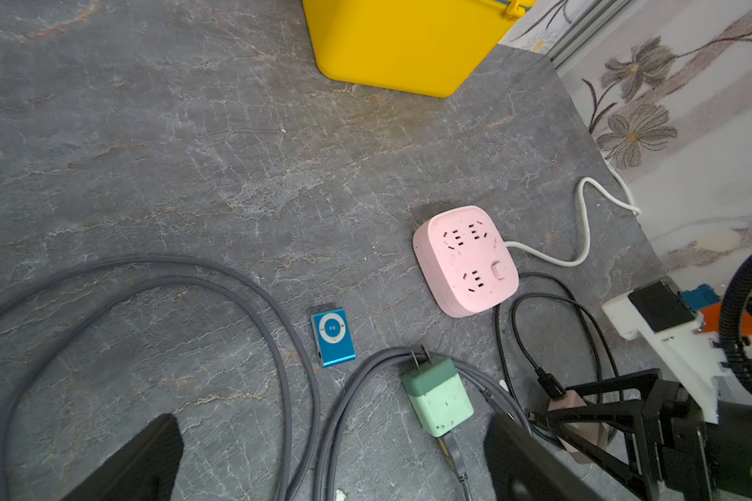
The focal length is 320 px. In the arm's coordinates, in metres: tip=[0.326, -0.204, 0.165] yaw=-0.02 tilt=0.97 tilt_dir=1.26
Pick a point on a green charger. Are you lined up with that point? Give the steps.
Green charger: at (435, 389)
Spot straight below the gripper: (244, 419)
Error right in the image: about 0.142 m
Error up in the image: about 0.019 m
Image right, in the arm's axes = (cos(yaw), sin(yaw)) = (cos(-0.02), sin(-0.02)) = (1.000, -0.020)
Image up, in the arm's axes = (-sin(yaw), cos(yaw)) = (0.020, 1.000)
Move = error right * image right + error up * image up = 0.142 * (1.000, -0.020) + 0.019 * (0.020, 1.000) = (0.142, 0.016) m
Goal = tip + move = (0.326, -0.204) + (0.142, 0.016) = (0.468, -0.188) m
Length of the move = sqrt(0.142^2 + 0.016^2) = 0.143 m
Lined up (within 0.02 m)? 0.143 >= 0.02, so no
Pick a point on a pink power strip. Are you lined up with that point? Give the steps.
Pink power strip: at (461, 250)
Spot straight below the gripper: (244, 419)
Error right in the image: about 0.190 m
Error up in the image: about 0.138 m
Image right, in the arm's axes = (cos(yaw), sin(yaw)) = (cos(-0.02), sin(-0.02)) = (1.000, -0.020)
Image up, in the arm's axes = (-sin(yaw), cos(yaw)) = (0.020, 1.000)
Move = error right * image right + error up * image up = 0.190 * (1.000, -0.020) + 0.138 * (0.020, 1.000) = (0.193, 0.134) m
Goal = tip + move = (0.326, -0.204) + (0.193, 0.134) = (0.519, -0.070) m
Length of the move = sqrt(0.193^2 + 0.134^2) = 0.235 m
Lined up (within 0.02 m)? 0.235 >= 0.02, so no
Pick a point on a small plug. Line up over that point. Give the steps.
Small plug: at (550, 385)
Spot straight below the gripper: (244, 419)
Error right in the image: about 0.292 m
Error up in the image: about 0.024 m
Image right, in the arm's axes = (cos(yaw), sin(yaw)) = (cos(-0.02), sin(-0.02)) = (1.000, -0.020)
Image up, in the arm's axes = (-sin(yaw), cos(yaw)) = (0.020, 1.000)
Move = error right * image right + error up * image up = 0.292 * (1.000, -0.020) + 0.024 * (0.020, 1.000) = (0.292, 0.018) m
Goal = tip + move = (0.326, -0.204) + (0.292, 0.018) = (0.618, -0.186) m
Length of the move = sqrt(0.292^2 + 0.018^2) = 0.293 m
Lined up before moving (within 0.02 m)? 0.293 >= 0.02, so no
